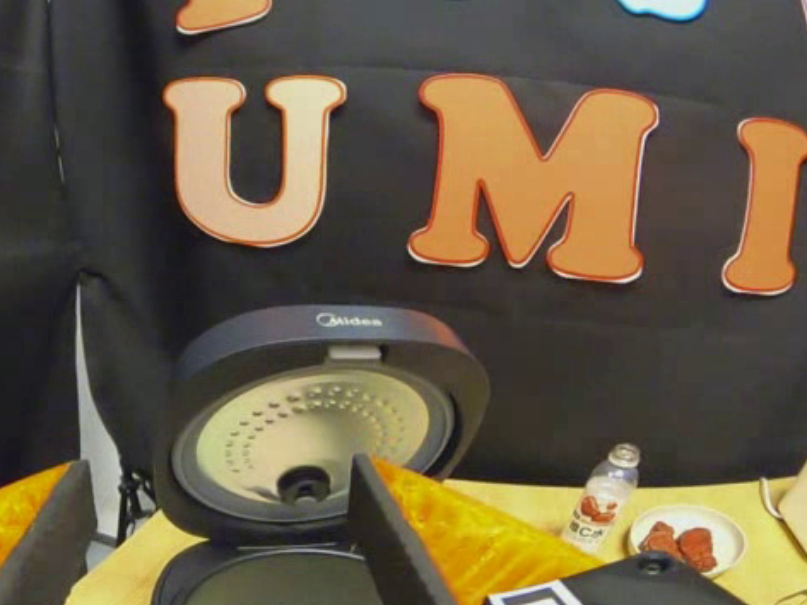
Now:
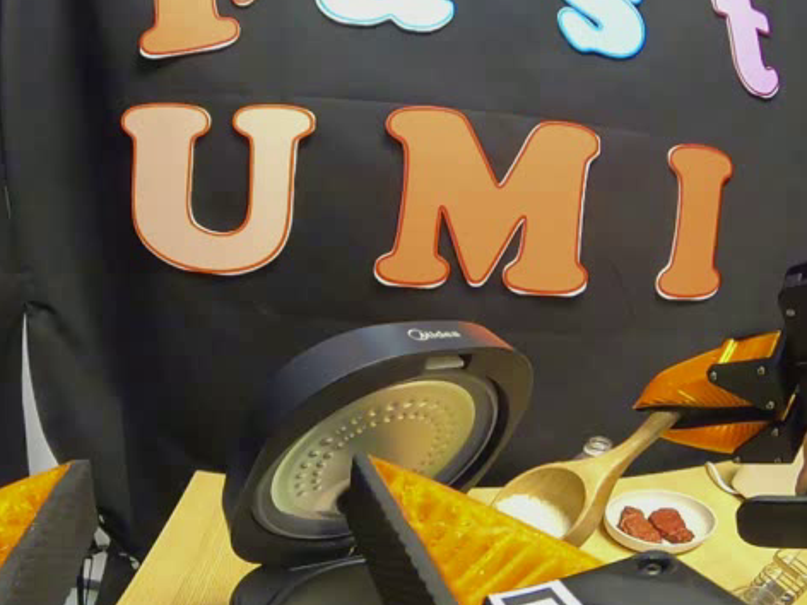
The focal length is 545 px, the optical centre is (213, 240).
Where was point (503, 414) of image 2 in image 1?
[458, 411]
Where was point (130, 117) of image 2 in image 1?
[171, 91]
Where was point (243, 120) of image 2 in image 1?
[276, 92]
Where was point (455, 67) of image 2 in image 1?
[495, 32]
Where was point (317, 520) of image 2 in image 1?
[260, 501]
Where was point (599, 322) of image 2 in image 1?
[655, 313]
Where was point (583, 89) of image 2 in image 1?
[638, 55]
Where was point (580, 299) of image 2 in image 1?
[634, 287]
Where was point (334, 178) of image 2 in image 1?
[366, 150]
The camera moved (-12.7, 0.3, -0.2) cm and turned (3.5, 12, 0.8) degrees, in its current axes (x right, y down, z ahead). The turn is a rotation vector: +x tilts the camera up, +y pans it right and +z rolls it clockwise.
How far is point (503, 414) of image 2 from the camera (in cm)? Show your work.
Match in image 1: (458, 411)
Lens distortion: too large to triangulate
Depth: about 36.1 cm
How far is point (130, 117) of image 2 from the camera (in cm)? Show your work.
Match in image 1: (171, 91)
Lens distortion: too large to triangulate
Depth: about 93.8 cm
